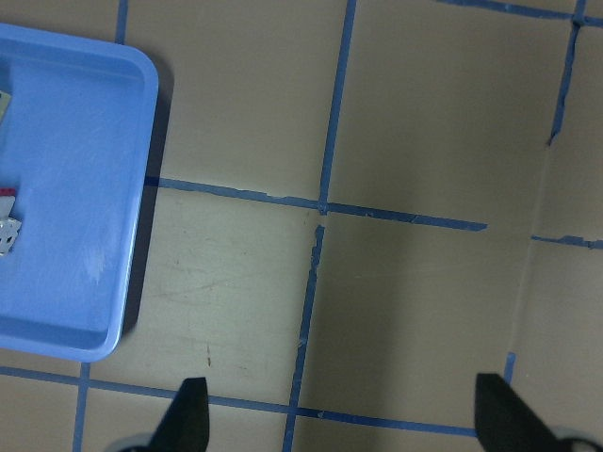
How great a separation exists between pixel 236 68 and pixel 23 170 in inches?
10.12

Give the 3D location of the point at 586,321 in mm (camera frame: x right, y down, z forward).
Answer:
(325, 108, 502)

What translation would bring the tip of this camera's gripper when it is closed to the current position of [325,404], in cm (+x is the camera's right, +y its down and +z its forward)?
(1.2, 14.7, 34.5)

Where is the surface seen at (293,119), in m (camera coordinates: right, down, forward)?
(-0.011, -0.118, 0.475)

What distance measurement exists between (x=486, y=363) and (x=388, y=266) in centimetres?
16.1

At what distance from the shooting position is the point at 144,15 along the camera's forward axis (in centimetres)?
46.2

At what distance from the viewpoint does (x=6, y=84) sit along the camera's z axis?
464mm

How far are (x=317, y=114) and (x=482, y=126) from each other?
18.2 cm

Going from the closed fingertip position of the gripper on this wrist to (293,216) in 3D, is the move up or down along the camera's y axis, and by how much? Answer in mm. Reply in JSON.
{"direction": "up", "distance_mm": 70}

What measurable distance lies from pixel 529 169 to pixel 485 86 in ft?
0.342

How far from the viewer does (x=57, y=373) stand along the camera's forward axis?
0.496 m

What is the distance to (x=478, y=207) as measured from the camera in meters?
0.487

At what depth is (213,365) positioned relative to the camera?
0.498 meters

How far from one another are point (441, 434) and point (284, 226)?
1.004 feet

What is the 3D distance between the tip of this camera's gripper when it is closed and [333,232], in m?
0.331

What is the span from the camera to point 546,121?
48.0cm

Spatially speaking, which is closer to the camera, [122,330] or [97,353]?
[97,353]

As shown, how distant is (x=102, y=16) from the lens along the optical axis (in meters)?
0.462

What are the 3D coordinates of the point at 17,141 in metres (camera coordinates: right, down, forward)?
(-0.309, -0.093, 0.470)

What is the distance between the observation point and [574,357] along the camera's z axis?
1.658 feet

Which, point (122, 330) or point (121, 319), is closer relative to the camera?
point (121, 319)

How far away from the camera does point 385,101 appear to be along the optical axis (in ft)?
1.557

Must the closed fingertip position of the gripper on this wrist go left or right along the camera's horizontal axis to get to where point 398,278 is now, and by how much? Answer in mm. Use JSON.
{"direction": "right", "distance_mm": 94}

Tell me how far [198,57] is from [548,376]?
534 mm
